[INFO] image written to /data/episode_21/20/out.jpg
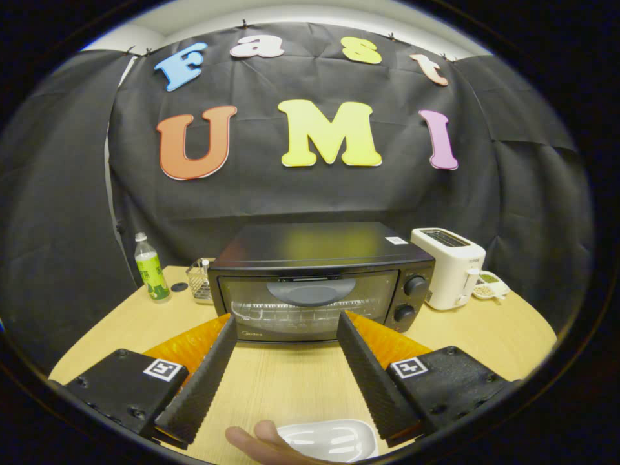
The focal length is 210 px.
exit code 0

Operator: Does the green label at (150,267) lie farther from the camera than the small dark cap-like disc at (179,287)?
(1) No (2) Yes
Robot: (1) No
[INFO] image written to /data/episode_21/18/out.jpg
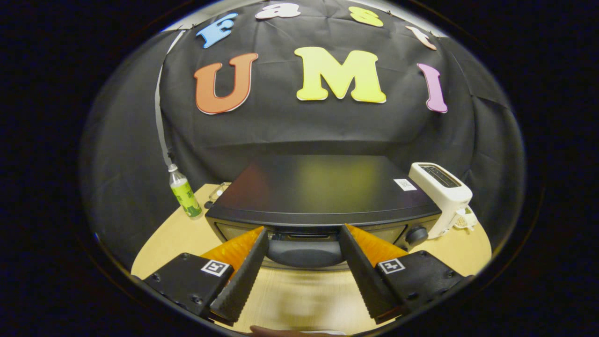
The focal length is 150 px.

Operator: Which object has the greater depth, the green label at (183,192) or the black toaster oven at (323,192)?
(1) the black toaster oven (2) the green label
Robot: (2) the green label
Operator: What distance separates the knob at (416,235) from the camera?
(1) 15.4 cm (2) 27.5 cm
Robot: (1) 15.4 cm
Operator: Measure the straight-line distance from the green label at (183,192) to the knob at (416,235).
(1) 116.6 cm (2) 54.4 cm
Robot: (2) 54.4 cm
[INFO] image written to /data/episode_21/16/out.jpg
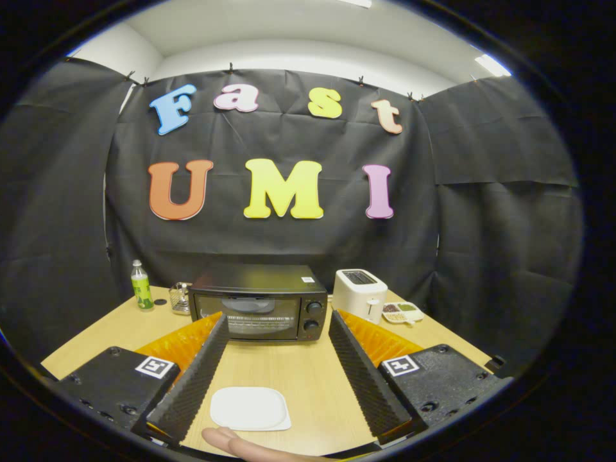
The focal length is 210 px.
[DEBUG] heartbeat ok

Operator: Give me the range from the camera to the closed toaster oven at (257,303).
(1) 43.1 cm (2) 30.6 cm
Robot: (1) 43.1 cm
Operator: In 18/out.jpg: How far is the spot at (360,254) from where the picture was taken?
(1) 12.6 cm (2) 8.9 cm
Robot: (2) 8.9 cm
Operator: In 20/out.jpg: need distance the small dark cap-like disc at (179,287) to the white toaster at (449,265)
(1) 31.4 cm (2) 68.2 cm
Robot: (2) 68.2 cm
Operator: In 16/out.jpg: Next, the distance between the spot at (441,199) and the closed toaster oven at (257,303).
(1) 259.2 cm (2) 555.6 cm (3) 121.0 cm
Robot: (3) 121.0 cm
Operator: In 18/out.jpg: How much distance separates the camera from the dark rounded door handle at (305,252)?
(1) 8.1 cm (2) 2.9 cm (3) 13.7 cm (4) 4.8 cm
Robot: (3) 13.7 cm
